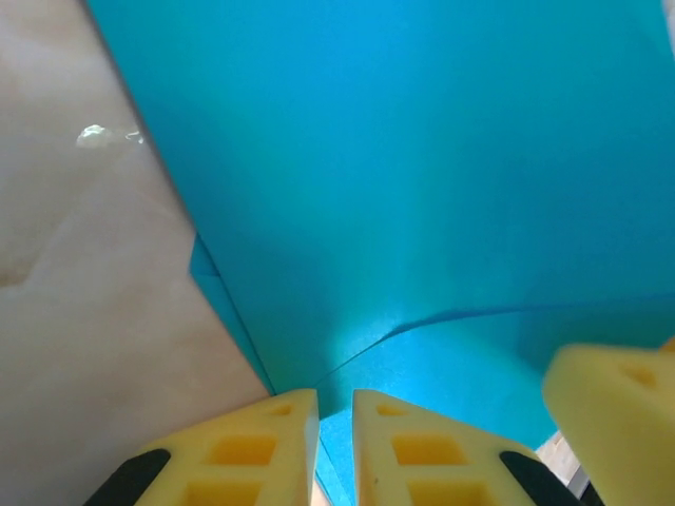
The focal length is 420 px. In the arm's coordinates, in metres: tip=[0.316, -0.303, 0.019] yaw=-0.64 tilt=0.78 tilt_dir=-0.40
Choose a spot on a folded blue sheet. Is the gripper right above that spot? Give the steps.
Folded blue sheet: at (423, 191)
Going straight down, the gripper lands at: (330, 405)
Gap right in the picture ≈ 0.022 m
Gap up in the picture ≈ 0.048 m
Picture right, in the arm's axes = (cos(yaw), sin(yaw)) = (cos(-0.64), sin(-0.64)) = (0.802, -0.597)
Picture up, in the arm's axes = (-sin(yaw), cos(yaw)) = (0.597, 0.802)
Move = gap right · picture right + gap up · picture up = 0.022 · (0.802, -0.597) + 0.048 · (0.597, 0.802) = (0.046, 0.025) m
New position = tip + move = (0.316, -0.303) + (0.046, 0.025) = (0.362, -0.278) m
Distance to move = √(0.046² + 0.025²) = 0.052 m
Lined up (within 0.02 m)? 0.052 ≥ 0.02, so no
